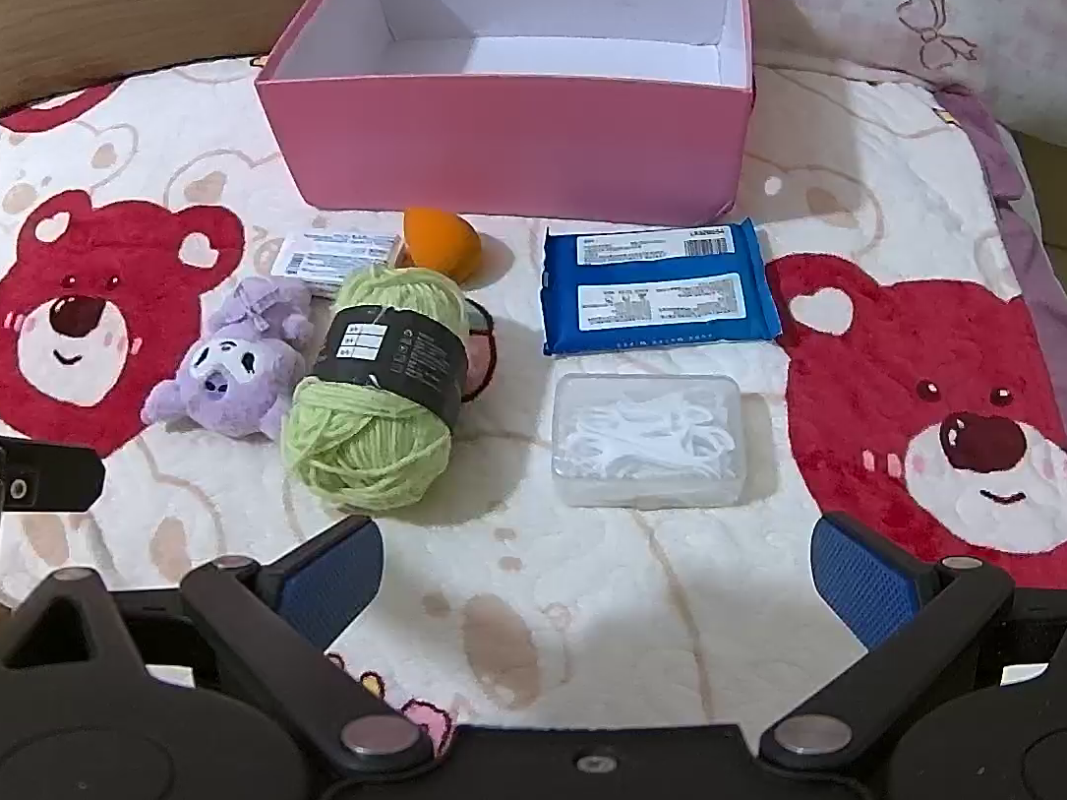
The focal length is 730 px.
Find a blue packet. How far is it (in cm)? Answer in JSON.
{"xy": [612, 291], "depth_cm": 40.1}
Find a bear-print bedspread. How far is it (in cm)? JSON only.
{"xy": [55, 251], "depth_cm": 45.1}
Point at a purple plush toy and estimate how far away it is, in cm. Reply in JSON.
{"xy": [235, 380], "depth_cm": 35.1}
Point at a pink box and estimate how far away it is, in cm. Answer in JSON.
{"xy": [552, 55], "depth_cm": 53.6}
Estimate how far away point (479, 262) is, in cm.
41.9
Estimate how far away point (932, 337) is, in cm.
38.6
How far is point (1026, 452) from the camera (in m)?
0.341
